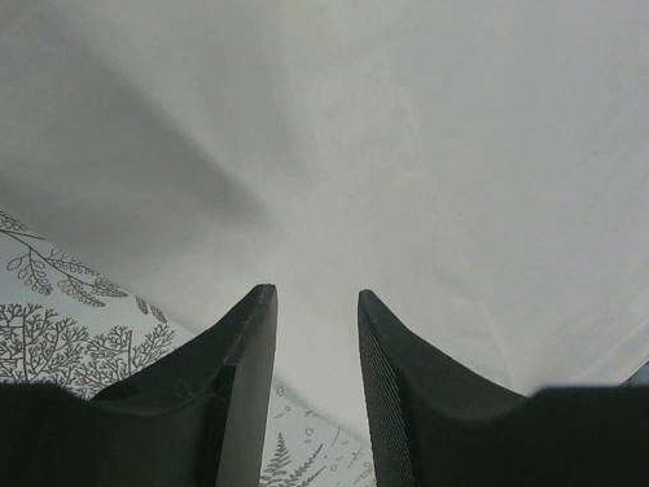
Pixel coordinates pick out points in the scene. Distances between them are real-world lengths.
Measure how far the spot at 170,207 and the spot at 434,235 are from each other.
around 5.4 in
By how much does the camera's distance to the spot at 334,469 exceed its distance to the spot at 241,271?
around 5.5 in
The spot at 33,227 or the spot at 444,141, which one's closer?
the spot at 33,227
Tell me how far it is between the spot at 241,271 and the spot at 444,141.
around 4.0 in
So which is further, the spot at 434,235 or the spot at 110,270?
the spot at 434,235
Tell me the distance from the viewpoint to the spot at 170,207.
around 6.4 in
